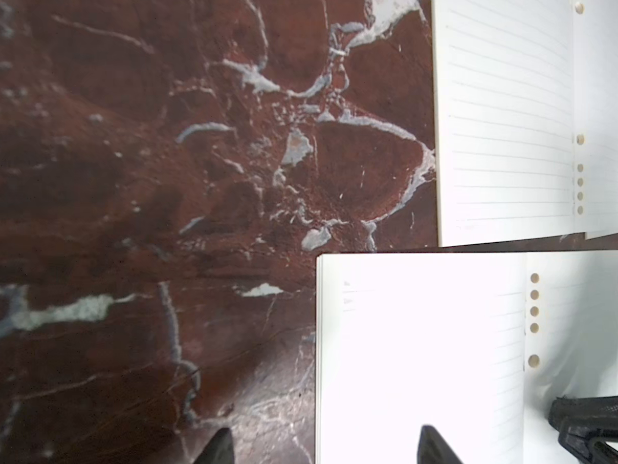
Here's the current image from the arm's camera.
nearer item, pixel (300,96) vs pixel (49,453) ... pixel (49,453)
pixel (15,293) camera depth ... 86 millimeters
depth order pixel (377,285) vs pixel (266,419) - farther ... pixel (377,285)
